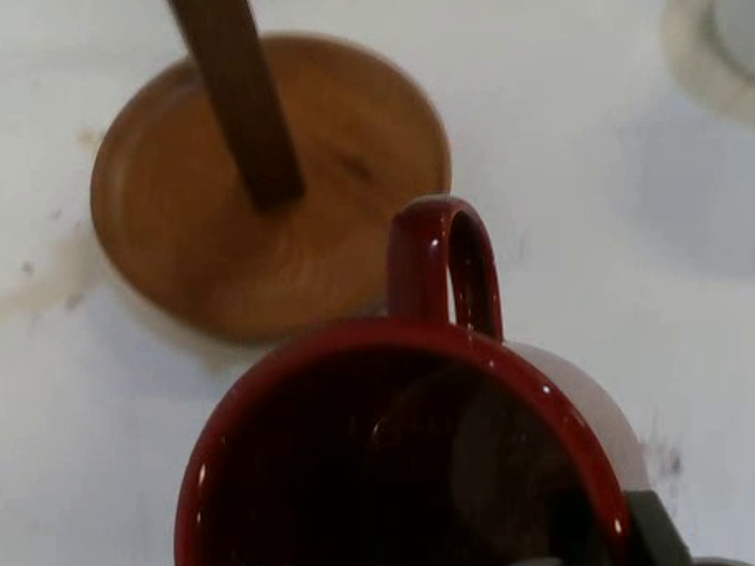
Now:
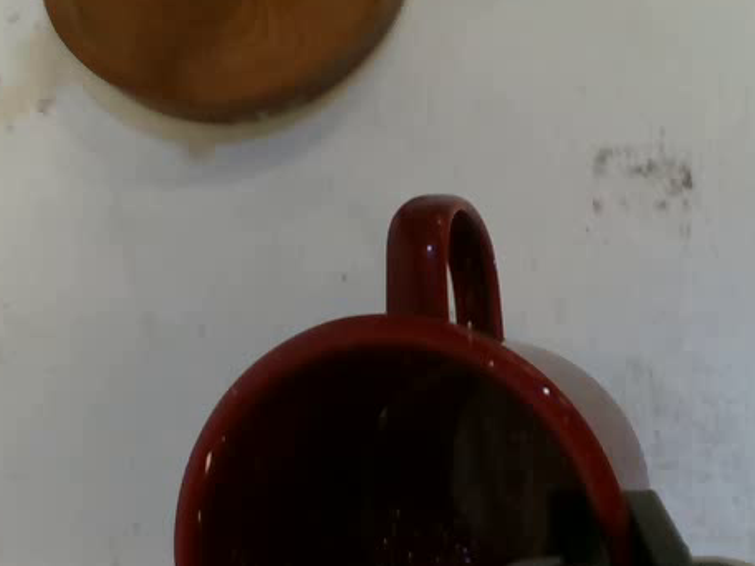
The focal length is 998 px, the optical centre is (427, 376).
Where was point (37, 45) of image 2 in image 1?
[75, 242]
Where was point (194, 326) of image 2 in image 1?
hidden
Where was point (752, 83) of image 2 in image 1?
[743, 385]
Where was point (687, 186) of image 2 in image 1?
[676, 468]
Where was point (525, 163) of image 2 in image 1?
hidden
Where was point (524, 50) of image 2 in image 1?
[536, 320]
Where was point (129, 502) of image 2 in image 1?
out of view
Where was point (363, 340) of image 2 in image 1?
moved
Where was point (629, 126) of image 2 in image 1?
[628, 407]
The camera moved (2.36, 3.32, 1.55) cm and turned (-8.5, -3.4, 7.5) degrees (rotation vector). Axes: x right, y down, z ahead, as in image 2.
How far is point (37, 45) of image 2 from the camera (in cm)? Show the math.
In image 1: (75, 242)
Lens distortion: small
With the camera's turn undone = (75, 242) rotated by (8.5, 3.4, -7.5) degrees = (107, 136)
Disparity in y = 136 - 45 = 91 px
Pixels from centre = 136 - 376 = -240 px
Depth = (focal length * move down - pixels from centre * move ahead) / disparity = (998 * 3.32 - (-240) * 1.55) / 91 = (3313.36 - (-372)) / 91 = 3685.36 / 91 = 40.5 cm
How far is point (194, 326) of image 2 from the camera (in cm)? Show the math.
In image 1: hidden, so can't triangulate
Depth ≈ 36.4 cm
